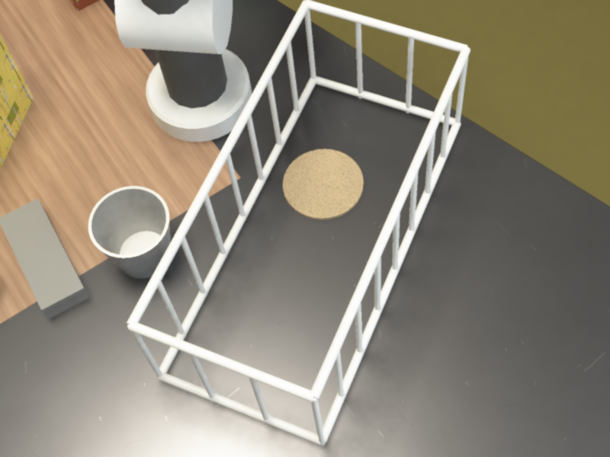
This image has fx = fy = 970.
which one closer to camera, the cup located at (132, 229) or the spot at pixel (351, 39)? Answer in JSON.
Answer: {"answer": "cup located at (132, 229)"}
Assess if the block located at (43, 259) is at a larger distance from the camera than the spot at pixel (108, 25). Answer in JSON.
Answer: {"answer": false}
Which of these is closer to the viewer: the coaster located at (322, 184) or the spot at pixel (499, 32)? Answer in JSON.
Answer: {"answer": "coaster located at (322, 184)"}
